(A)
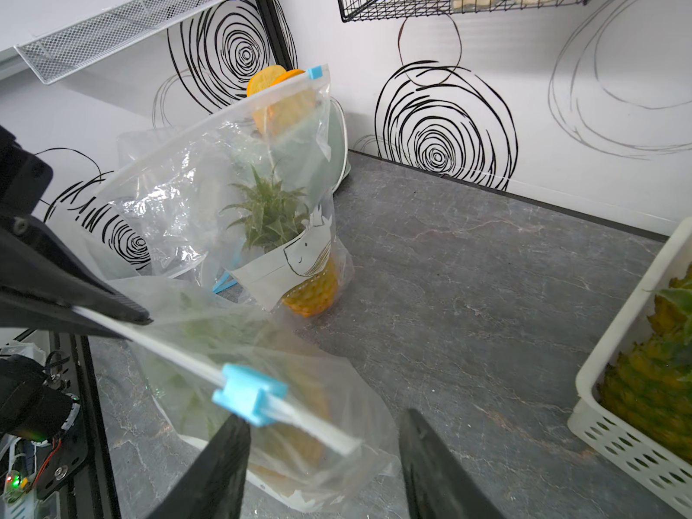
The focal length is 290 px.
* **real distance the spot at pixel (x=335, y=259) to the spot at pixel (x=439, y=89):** 36.2 cm
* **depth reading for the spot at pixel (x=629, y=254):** 41.5 cm
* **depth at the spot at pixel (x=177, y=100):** 63.3 cm
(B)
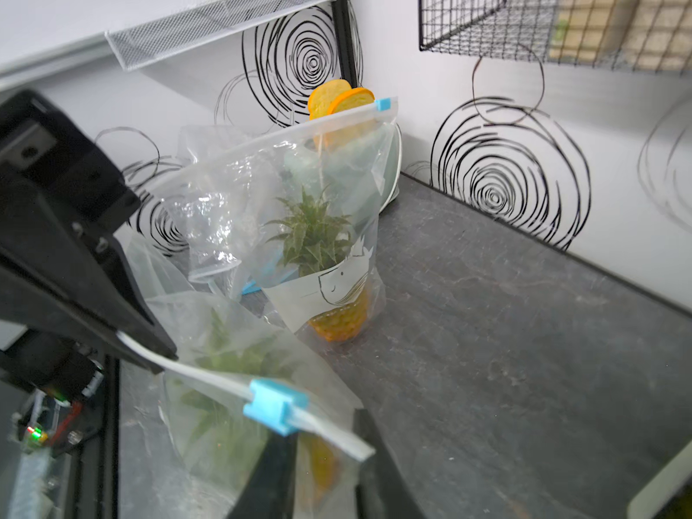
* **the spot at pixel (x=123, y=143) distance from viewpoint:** 57.5 cm
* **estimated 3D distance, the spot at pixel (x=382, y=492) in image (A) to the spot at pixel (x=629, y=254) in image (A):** 42.4 cm
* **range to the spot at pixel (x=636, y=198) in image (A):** 44.4 cm
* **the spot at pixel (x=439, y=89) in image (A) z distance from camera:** 54.3 cm
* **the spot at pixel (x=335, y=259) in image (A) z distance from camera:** 42.7 cm
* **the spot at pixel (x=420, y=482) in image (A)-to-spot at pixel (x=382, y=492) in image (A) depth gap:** 22.2 cm
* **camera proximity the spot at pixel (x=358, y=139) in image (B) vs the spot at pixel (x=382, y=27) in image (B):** the spot at pixel (x=358, y=139) in image (B)
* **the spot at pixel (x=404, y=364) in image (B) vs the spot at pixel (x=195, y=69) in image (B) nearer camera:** the spot at pixel (x=404, y=364) in image (B)
